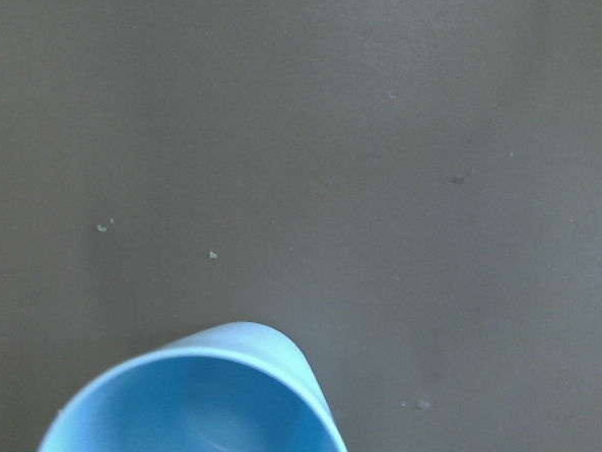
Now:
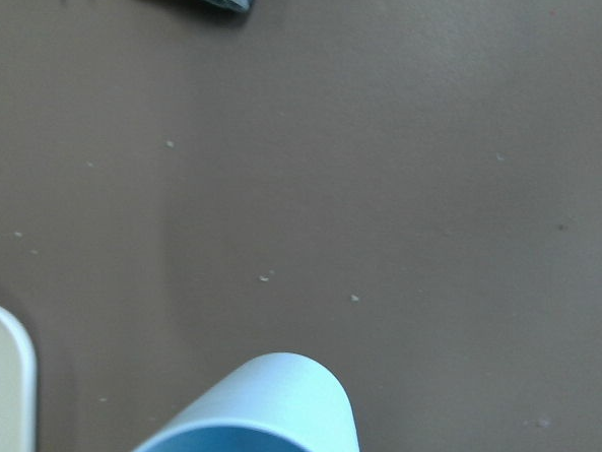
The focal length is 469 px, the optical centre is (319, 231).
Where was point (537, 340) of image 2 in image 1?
[422, 309]
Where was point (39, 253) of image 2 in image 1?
out of view
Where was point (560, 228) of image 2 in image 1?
[455, 180]
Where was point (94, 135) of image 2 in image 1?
out of view
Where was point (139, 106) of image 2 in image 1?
out of view
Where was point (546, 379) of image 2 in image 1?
[430, 354]
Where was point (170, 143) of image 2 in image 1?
out of view
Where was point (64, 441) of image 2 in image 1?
out of view
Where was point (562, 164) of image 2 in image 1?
[462, 106]
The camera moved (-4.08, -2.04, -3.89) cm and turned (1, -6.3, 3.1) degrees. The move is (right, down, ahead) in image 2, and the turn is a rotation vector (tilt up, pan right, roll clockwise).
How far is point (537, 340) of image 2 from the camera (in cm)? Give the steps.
Same point in image 1: (422, 309)
Lens distortion: small
Corrected for the turn = (422, 309) rotated by (-1, 6.3, -3.1) degrees = (483, 313)
Shift in x = 483 − 537 = -54 px
Pixels from centre = 483 − 319 = 164 px
Depth = (focal length × move right − pixels from centre × move ahead) / shift = (469 × (-4.08) − 164 × (-3.89)) / (-54) = (-1913.52 − (-637.96)) / (-54) = -1275.56 / (-54) = 23.6 cm
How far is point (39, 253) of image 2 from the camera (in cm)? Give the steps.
Same point in image 1: out of view, so can't triangulate
Depth ≈ 26.5 cm
